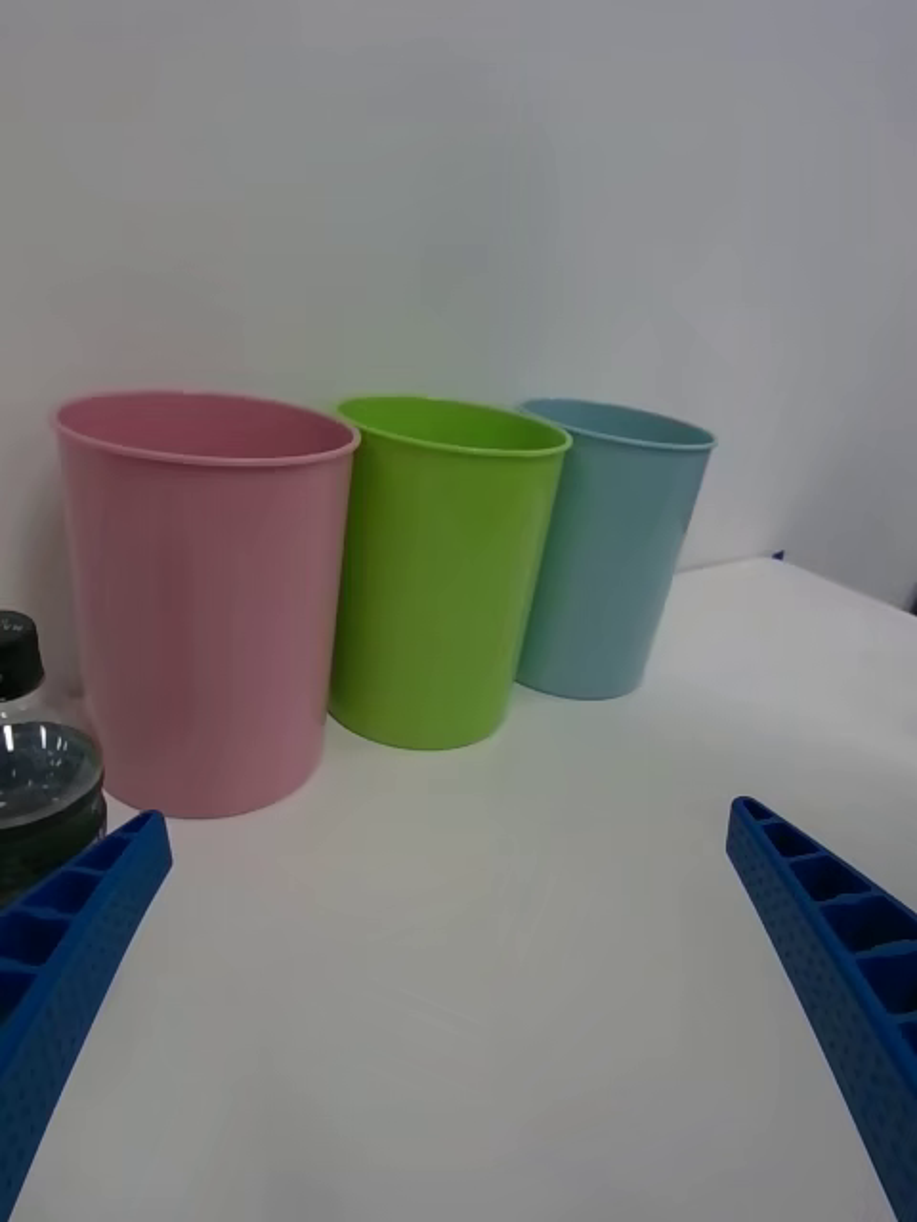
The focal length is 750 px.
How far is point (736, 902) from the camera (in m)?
0.427
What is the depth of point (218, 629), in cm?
39.5
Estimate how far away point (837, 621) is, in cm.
89.6
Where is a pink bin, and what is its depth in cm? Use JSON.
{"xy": [205, 569], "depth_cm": 37.7}
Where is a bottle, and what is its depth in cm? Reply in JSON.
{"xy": [48, 783], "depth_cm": 27.5}
